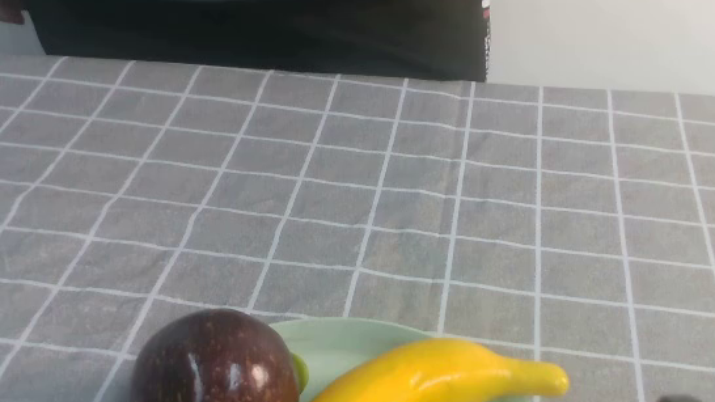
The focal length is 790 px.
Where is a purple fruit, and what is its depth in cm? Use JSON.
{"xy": [214, 381], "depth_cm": 30.8}
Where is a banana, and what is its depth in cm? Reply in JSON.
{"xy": [423, 384], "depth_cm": 33.4}
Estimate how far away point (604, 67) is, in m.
0.747
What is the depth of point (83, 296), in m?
0.413
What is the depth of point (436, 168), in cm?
52.5
